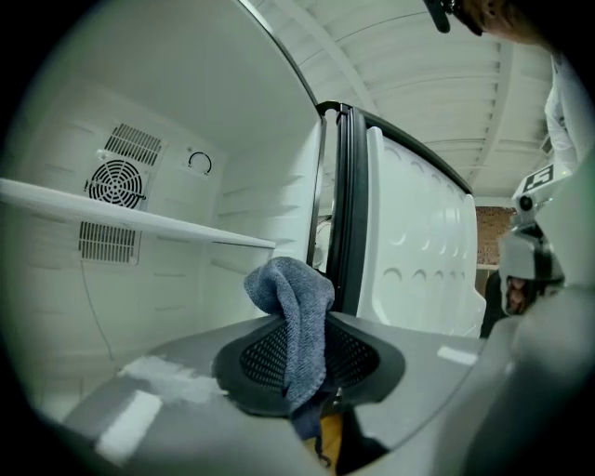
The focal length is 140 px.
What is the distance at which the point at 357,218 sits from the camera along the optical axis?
139 millimetres

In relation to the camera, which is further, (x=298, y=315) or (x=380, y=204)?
(x=380, y=204)

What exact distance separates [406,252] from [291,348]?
18.0 cm

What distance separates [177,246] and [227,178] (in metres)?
0.155

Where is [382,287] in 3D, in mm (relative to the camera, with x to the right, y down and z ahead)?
(97, 58, 156)

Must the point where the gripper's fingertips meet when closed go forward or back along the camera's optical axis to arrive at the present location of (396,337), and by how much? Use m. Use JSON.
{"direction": "back", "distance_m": 0.051}

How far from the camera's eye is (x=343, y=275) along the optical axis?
0.137m

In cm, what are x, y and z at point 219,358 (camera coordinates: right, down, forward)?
(-3.7, 5.2, 4.5)

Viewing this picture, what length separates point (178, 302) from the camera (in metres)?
0.189

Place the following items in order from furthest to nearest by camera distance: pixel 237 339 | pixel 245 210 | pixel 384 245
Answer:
pixel 245 210 → pixel 384 245 → pixel 237 339

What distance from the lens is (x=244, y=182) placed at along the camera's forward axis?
0.211 meters

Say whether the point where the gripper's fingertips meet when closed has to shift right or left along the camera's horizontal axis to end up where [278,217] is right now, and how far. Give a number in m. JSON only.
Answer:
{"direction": "left", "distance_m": 0.039}

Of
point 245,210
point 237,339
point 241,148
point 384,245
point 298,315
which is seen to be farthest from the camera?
point 241,148

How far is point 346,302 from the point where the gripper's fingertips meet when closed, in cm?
4.3

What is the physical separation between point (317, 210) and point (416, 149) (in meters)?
0.219

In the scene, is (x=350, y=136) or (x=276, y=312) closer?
(x=276, y=312)

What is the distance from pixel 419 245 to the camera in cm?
17.3

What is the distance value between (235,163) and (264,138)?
0.075 metres

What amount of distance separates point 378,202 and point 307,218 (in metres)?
0.082

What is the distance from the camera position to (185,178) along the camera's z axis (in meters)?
0.190

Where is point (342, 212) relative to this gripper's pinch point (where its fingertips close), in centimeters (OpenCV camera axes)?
(3.3, -8.4, 3.5)

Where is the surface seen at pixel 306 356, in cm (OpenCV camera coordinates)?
(0.2, 8.2, 8.3)

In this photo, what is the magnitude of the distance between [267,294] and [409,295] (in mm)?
192

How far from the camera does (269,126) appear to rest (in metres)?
0.189

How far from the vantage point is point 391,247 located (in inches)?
6.34

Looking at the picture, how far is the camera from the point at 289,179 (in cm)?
17.1

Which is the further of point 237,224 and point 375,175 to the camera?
point 237,224
